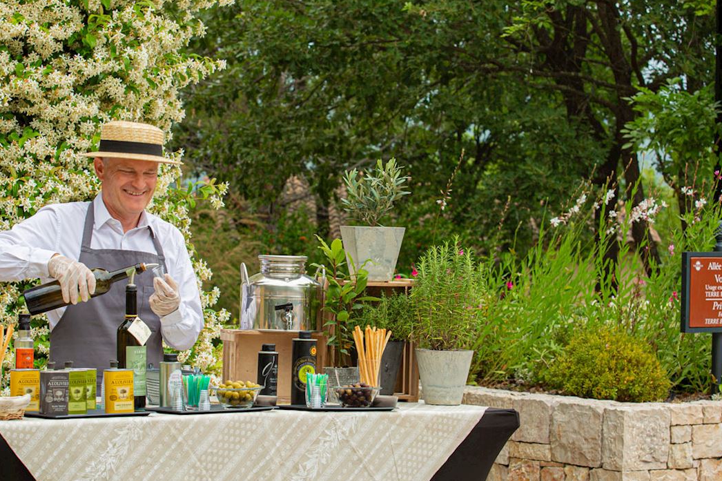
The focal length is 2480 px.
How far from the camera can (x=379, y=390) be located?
339 inches

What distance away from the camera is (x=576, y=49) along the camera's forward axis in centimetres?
2600

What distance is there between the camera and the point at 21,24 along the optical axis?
11.2 metres

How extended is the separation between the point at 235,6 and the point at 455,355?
1845 centimetres

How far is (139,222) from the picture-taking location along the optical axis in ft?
29.5

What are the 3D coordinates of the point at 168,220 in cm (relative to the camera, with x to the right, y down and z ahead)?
(-98, -10, 1260)

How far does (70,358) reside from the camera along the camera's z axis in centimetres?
866

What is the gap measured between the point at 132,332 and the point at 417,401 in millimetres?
1676

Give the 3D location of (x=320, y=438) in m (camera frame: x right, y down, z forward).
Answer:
(-0.12, 0.61, 7.67)

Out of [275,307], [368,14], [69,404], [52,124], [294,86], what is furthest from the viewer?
[294,86]

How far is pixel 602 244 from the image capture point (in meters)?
14.0

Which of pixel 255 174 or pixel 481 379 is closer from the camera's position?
pixel 481 379

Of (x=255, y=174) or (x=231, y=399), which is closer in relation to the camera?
(x=231, y=399)

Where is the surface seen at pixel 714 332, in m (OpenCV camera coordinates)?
(1.85, 0.48, 12.98)

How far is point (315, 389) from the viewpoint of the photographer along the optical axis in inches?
312

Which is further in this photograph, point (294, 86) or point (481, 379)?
point (294, 86)

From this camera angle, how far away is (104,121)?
11882 millimetres

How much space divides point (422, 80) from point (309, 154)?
1.44 metres

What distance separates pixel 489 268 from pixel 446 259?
4136 mm

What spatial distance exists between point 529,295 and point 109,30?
3350 millimetres

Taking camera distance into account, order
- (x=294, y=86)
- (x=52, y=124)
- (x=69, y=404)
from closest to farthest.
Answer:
(x=69, y=404) < (x=52, y=124) < (x=294, y=86)

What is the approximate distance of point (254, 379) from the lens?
344 inches

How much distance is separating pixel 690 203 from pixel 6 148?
713 centimetres
